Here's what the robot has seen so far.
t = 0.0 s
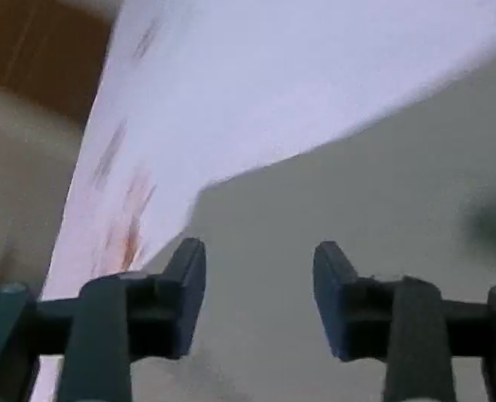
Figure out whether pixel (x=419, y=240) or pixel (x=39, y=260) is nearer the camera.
pixel (x=419, y=240)
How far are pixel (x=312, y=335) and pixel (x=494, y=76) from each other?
13 centimetres
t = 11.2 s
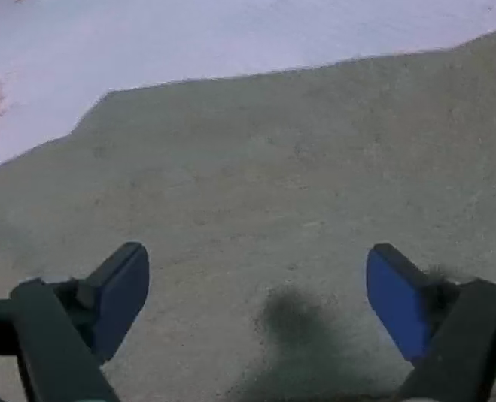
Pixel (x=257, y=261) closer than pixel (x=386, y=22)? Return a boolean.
true
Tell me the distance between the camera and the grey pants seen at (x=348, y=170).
25 centimetres
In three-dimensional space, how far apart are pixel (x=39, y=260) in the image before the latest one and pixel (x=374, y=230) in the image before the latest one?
249 centimetres
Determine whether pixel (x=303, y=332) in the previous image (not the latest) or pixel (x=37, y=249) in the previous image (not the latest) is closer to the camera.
pixel (x=303, y=332) in the previous image (not the latest)
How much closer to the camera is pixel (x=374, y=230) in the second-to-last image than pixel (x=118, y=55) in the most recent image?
23 centimetres
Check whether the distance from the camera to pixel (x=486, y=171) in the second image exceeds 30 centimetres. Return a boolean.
false
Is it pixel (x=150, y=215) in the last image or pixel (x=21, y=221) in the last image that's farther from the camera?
pixel (x=21, y=221) in the last image
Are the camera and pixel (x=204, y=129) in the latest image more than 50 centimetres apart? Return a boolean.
false
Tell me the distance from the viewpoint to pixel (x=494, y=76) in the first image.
21 centimetres
